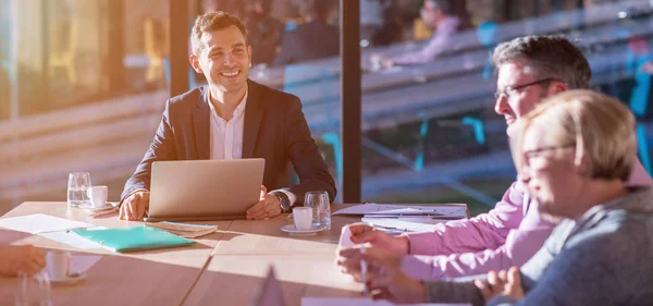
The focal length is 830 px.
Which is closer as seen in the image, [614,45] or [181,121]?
[181,121]

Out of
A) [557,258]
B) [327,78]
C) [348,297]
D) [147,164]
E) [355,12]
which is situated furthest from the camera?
[327,78]

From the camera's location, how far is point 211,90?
12.2 feet

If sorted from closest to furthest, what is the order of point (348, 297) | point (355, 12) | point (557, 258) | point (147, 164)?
point (557, 258) < point (348, 297) < point (147, 164) < point (355, 12)

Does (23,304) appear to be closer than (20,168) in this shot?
Yes

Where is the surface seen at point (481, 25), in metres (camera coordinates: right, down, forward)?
(1.25, -1.02, 6.65)

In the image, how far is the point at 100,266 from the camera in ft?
7.30

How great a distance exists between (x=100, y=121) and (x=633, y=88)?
13.8 ft

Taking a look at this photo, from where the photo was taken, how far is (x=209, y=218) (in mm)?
2998

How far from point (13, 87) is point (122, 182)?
3.50ft

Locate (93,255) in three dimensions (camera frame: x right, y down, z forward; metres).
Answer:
(-0.66, 0.29, 2.33)

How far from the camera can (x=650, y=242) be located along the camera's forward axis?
60.8 inches

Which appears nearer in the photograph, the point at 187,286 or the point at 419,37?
the point at 187,286

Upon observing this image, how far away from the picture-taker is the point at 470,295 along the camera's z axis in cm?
187

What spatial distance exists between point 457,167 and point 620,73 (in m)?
1.51

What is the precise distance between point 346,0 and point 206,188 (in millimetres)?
2280

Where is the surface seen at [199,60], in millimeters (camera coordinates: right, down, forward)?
(-581, -424, 3785)

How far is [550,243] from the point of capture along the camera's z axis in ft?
6.06

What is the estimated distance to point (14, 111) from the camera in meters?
6.21

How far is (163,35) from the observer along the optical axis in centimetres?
625

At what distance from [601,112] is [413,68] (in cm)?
517

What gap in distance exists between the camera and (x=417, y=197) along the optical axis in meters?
7.02

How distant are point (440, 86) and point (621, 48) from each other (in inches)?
58.6
